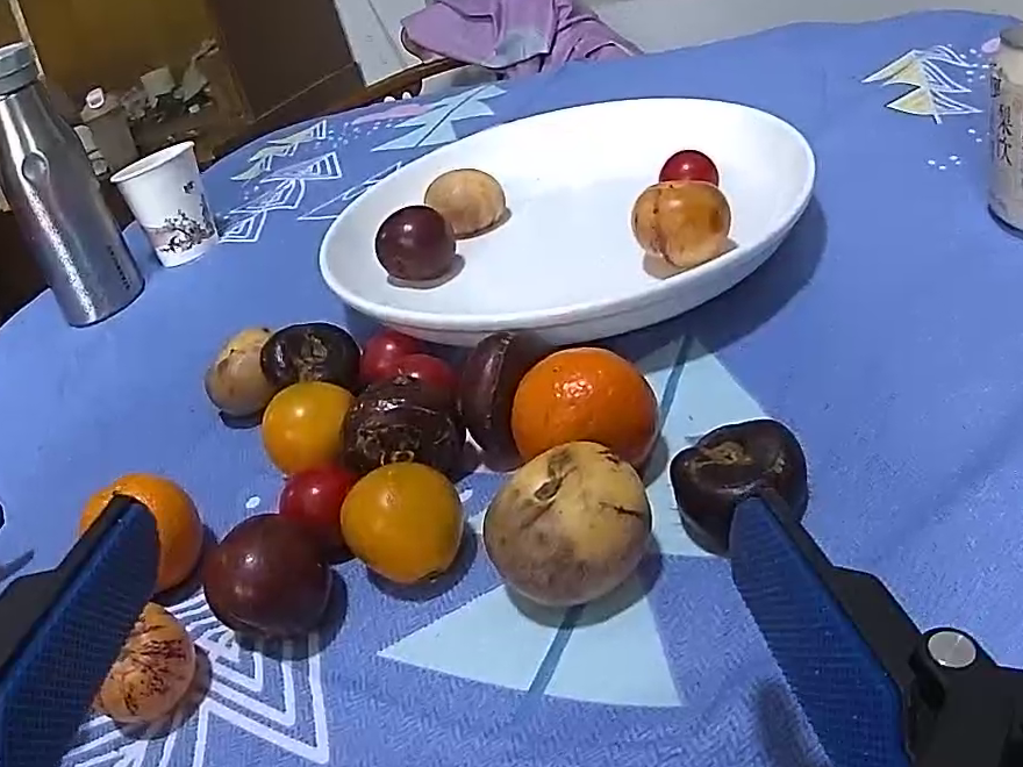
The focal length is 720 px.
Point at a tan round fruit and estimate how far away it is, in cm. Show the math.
Position in the image: (569, 525)
Endpoints: (498, 571), (641, 481)
Size in the image = √((641 − 498)² + (571 − 481)²) = 169 px
Physical size ≈ 4.5 cm
Distance from the camera = focal length × physical size ÷ size in the image = 720 × 4.5 ÷ 169 = 19.2 cm
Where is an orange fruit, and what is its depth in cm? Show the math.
Position in the image: (581, 395)
Endpoints: (514, 400), (657, 408)
Size in the image = √((657 − 514)² + (408 − 400)²) = 143 px
Physical size ≈ 4.5 cm
Distance from the camera = focal length × physical size ÷ size in the image = 720 × 4.5 ÷ 143 = 22.7 cm
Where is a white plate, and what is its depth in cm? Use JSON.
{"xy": [562, 269], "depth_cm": 34.6}
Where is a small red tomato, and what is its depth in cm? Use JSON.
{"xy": [698, 158], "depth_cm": 34.5}
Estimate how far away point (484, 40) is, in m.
1.239
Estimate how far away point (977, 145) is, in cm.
33.6
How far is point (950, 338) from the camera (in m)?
0.223
